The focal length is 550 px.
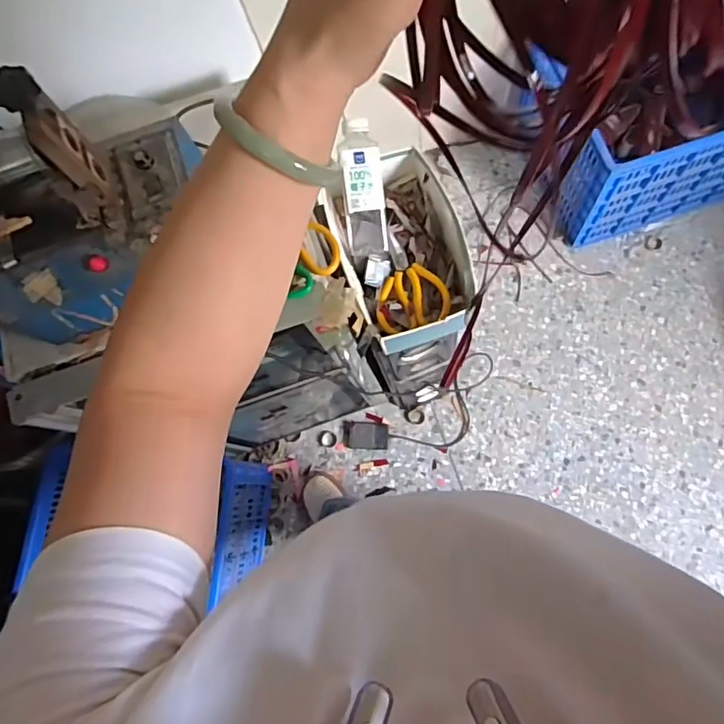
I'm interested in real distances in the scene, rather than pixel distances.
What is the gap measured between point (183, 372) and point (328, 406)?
1.196 metres

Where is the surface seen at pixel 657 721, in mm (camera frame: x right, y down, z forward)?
(114, 137, 201)

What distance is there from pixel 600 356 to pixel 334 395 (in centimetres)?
74.3

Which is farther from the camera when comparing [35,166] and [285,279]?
[35,166]

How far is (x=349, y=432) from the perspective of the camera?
4.904 ft

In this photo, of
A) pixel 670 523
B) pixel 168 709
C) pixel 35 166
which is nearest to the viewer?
pixel 168 709

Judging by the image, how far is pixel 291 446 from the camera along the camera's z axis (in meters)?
1.534

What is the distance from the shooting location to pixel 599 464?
140.6 cm

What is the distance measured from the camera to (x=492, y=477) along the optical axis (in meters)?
1.430

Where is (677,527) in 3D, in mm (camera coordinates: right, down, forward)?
(832, 434, 1360)

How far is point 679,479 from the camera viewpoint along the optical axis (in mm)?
1384

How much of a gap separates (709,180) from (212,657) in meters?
1.622

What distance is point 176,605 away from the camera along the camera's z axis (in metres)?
0.260

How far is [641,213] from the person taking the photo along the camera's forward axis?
4.743ft

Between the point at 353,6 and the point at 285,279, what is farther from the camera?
the point at 285,279

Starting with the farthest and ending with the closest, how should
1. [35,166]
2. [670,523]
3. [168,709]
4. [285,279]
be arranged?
[670,523], [35,166], [285,279], [168,709]

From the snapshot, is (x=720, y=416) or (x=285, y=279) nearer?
(x=285, y=279)

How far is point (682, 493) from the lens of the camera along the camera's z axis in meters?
1.376

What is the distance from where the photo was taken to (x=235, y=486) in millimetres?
1245

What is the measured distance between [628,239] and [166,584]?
1601mm

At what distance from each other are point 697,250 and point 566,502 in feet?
2.706

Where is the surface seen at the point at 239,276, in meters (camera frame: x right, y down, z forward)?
(-0.063, -0.047, 0.302)

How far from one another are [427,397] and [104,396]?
1.147 meters
